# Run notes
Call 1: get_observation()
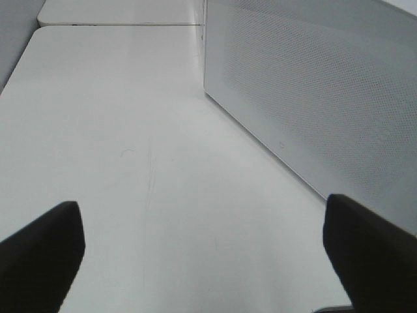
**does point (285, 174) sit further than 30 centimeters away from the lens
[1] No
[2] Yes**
2

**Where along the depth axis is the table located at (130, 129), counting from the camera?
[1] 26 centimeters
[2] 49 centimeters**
2

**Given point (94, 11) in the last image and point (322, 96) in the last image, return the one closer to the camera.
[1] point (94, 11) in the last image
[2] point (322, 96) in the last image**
2

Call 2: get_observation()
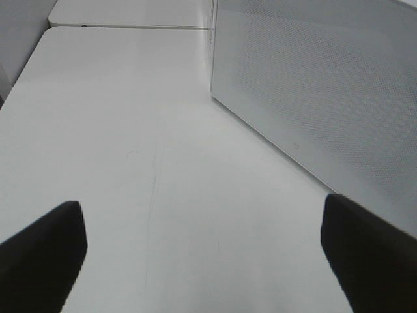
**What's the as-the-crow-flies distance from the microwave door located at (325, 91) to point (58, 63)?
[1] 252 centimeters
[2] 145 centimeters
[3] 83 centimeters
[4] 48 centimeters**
4

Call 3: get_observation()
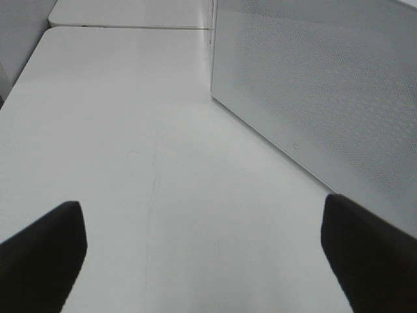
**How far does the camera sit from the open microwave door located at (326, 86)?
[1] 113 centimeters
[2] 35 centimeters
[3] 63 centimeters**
2

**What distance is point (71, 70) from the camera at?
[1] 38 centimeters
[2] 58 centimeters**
2

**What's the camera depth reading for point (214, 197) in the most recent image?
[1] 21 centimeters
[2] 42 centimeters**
2

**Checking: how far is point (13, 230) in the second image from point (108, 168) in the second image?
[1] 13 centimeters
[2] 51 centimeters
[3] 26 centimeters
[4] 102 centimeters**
1

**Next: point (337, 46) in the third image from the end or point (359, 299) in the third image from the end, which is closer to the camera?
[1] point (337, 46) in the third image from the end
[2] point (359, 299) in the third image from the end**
2

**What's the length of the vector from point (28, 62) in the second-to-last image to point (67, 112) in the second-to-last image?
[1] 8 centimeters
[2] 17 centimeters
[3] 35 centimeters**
2

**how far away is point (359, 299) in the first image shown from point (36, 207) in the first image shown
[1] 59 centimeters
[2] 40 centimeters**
2

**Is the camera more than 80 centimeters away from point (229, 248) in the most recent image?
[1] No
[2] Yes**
1

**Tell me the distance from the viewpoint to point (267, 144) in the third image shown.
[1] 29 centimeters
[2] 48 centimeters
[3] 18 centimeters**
2

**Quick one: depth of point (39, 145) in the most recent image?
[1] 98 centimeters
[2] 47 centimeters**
2

